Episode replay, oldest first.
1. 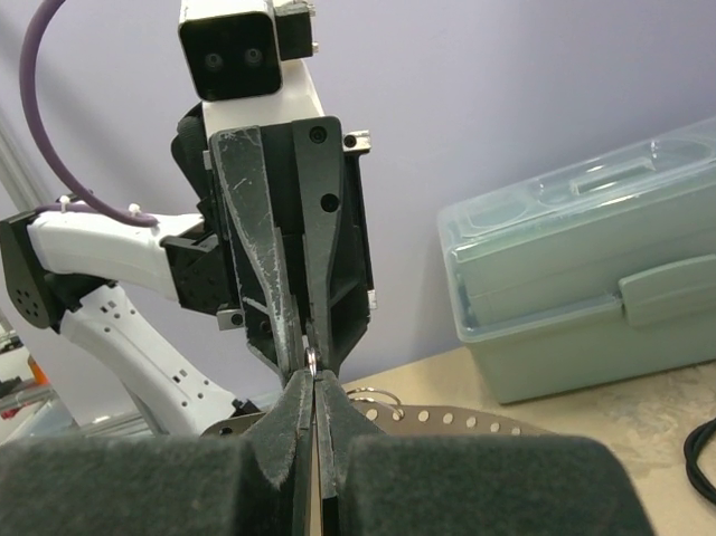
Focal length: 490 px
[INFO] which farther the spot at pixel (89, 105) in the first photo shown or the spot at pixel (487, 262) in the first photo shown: the spot at pixel (89, 105) in the first photo shown
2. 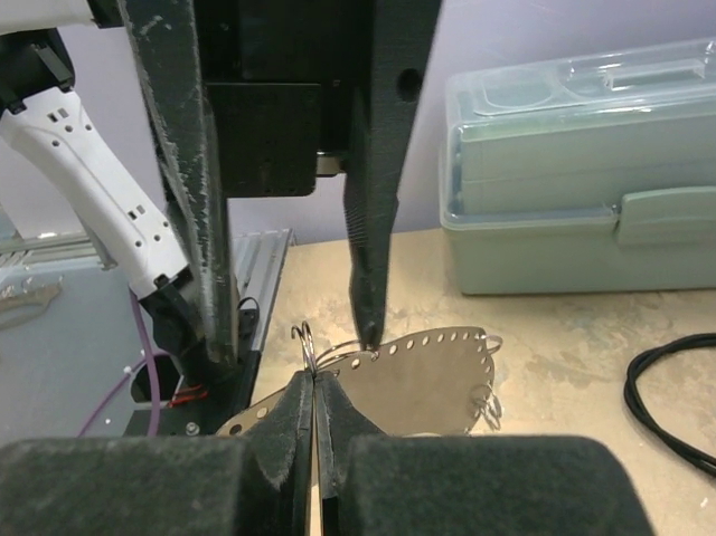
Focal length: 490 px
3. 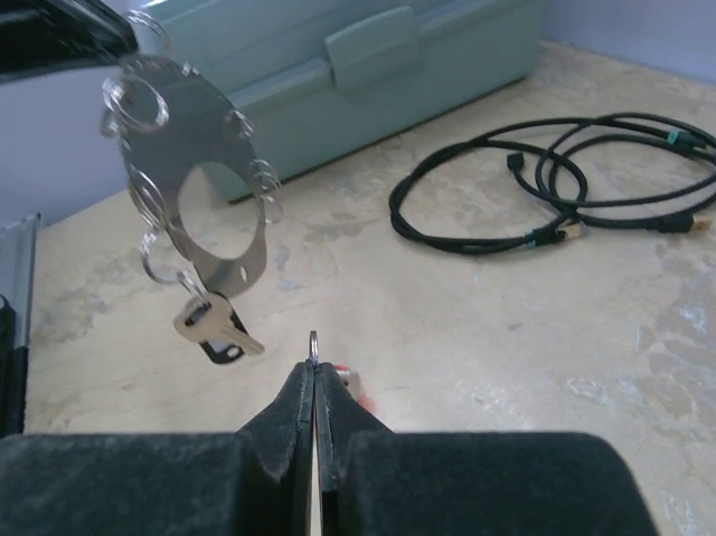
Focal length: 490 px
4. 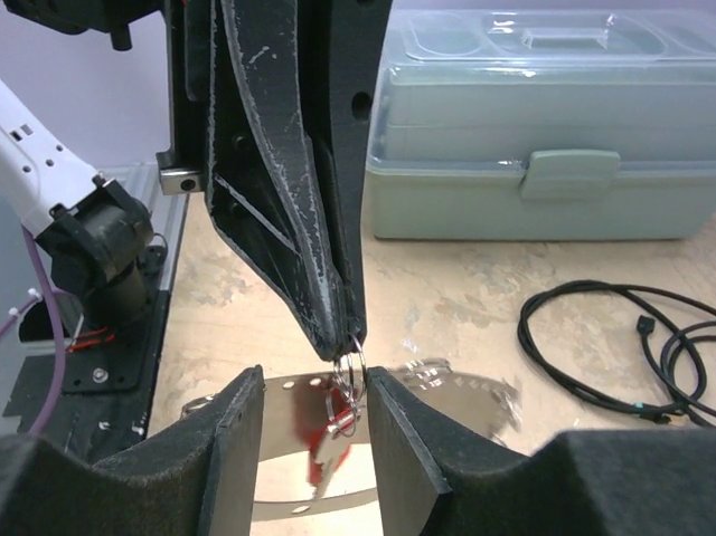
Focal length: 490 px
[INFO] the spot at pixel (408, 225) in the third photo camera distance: 17 inches
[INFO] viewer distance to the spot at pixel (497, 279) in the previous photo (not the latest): 15 inches
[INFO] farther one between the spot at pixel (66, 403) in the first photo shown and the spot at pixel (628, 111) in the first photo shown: the spot at pixel (66, 403) in the first photo shown
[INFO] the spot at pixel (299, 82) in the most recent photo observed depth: 6 inches
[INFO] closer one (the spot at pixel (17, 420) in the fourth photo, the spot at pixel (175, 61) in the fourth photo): the spot at pixel (175, 61) in the fourth photo
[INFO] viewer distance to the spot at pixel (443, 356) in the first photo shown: 30 inches
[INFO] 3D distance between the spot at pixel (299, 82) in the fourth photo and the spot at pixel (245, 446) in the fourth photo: 4 inches
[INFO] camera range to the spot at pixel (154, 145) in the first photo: 28 inches
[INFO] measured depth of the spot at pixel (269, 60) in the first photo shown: 9 inches
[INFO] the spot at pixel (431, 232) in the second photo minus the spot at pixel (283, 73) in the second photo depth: 22 inches
